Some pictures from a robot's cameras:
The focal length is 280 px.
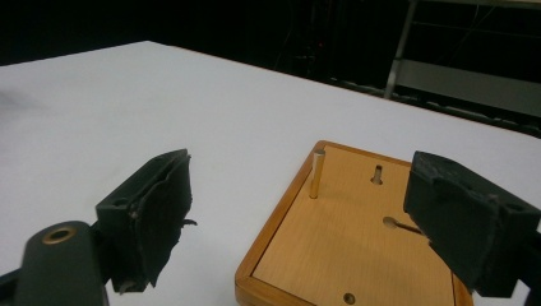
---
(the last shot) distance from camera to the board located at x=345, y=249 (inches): 6.8
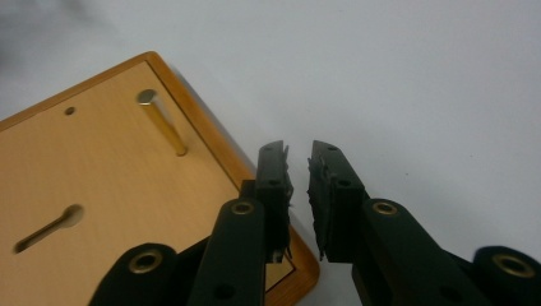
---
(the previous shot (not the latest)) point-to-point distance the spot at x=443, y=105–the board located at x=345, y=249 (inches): 79.6
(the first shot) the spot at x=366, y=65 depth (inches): 71.6
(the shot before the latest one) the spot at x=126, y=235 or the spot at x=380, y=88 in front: spot at x=126, y=235
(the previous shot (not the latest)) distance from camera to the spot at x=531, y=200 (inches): 9.7
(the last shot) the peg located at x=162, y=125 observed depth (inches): 4.6
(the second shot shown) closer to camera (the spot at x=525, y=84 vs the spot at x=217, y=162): spot at x=217, y=162
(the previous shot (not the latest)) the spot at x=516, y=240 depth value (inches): 2.4
